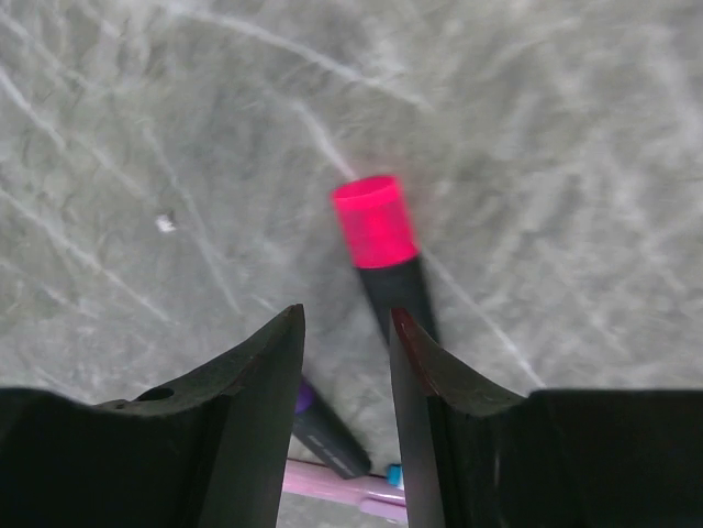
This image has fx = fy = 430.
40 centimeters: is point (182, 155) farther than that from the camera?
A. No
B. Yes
A
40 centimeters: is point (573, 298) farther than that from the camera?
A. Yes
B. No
B
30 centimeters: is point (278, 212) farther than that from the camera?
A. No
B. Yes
A
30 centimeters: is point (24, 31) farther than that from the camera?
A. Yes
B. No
B
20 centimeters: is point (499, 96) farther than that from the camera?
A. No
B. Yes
A
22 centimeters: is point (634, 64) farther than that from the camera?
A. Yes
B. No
B
